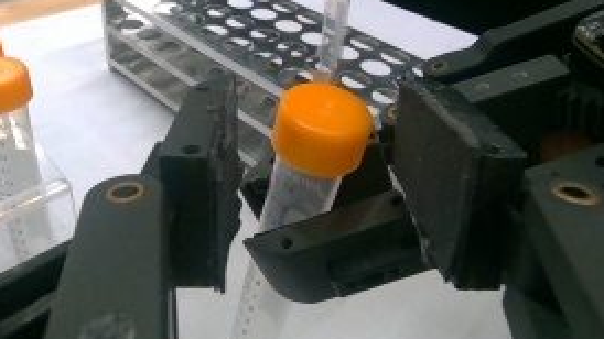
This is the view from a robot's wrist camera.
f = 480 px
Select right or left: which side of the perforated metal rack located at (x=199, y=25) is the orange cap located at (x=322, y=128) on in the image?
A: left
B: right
B
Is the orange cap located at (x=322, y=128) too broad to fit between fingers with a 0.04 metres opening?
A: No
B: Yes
A
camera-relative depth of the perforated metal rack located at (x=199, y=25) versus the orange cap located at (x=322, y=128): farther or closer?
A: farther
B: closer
A
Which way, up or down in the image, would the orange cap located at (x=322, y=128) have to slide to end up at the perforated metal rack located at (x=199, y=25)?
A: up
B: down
A
